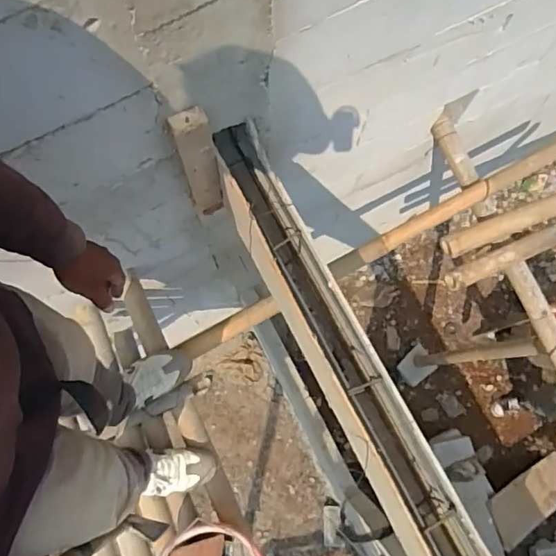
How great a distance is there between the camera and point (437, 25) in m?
0.976

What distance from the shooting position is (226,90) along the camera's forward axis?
81.9 centimetres

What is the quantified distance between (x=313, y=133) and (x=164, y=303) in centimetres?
106.5

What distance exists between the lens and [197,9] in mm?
610

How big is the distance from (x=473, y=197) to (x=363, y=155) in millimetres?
354

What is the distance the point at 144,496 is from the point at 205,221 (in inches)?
27.56

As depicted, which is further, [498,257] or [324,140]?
[498,257]

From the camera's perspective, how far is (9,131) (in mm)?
628

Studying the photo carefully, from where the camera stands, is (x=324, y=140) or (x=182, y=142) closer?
(x=182, y=142)

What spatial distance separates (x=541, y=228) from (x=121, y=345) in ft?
4.073

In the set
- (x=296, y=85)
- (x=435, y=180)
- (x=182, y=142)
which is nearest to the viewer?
(x=182, y=142)

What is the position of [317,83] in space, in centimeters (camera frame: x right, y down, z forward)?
(7.4, -37.0, 95.4)

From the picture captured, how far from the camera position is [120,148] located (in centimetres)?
81.1

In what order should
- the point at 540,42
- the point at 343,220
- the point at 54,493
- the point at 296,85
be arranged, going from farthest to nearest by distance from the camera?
the point at 343,220 → the point at 540,42 → the point at 296,85 → the point at 54,493

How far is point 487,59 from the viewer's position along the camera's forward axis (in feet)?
4.171

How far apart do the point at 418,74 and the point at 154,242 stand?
75.6 centimetres

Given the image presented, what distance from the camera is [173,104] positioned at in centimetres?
77.2

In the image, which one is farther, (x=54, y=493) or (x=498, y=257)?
(x=498, y=257)

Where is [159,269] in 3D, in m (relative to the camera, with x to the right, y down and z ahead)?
(-0.363, -0.026, 1.528)

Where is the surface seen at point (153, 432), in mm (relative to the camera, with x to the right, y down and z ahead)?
(-321, 395, 1293)

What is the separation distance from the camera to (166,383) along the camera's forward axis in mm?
1271

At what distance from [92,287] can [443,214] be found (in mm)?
1054

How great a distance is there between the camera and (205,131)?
80.8cm
